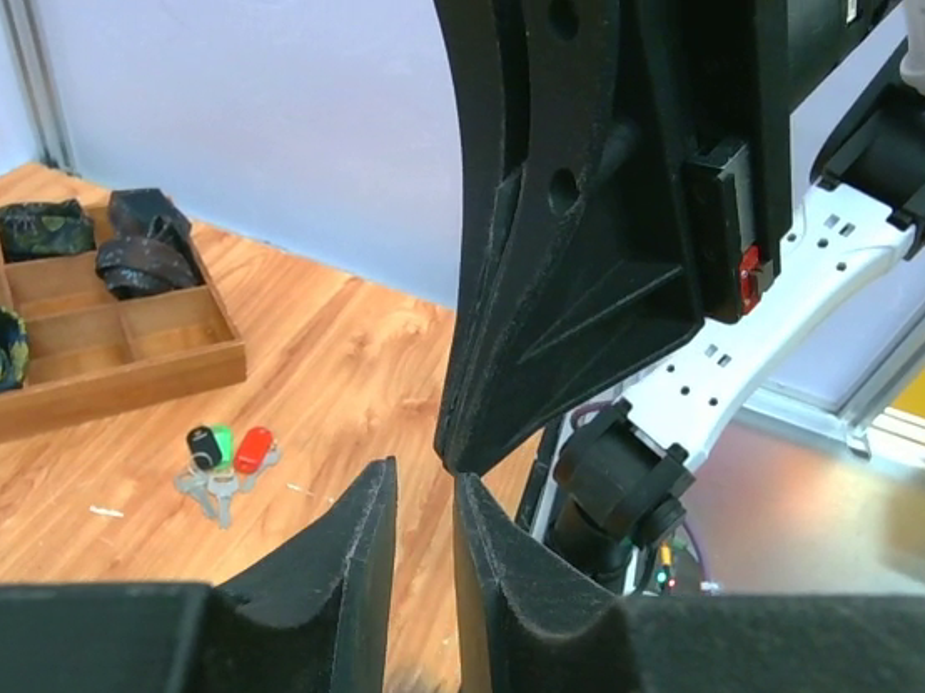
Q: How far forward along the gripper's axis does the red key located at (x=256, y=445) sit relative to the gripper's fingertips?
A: 0.243 m.
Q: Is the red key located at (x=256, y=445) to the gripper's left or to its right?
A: Left.
